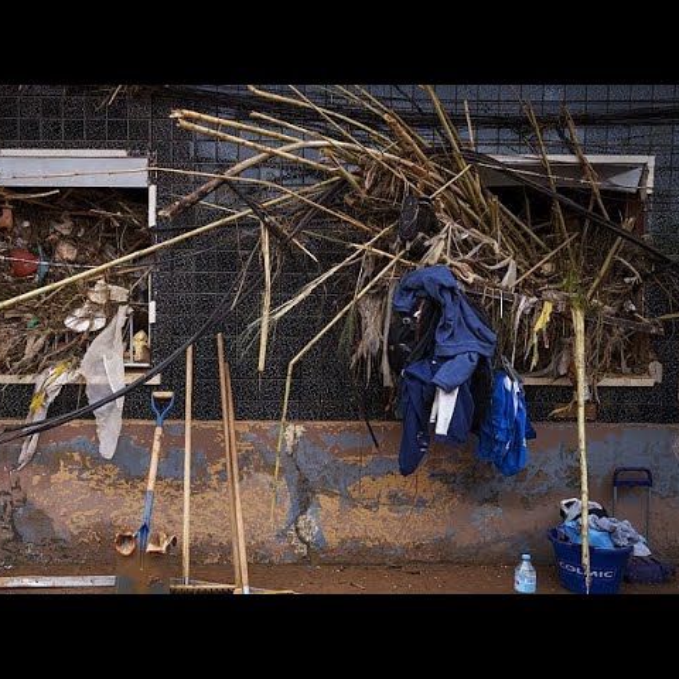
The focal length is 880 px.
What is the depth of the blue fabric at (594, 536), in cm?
523.0
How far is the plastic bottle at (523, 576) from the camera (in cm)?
531.6
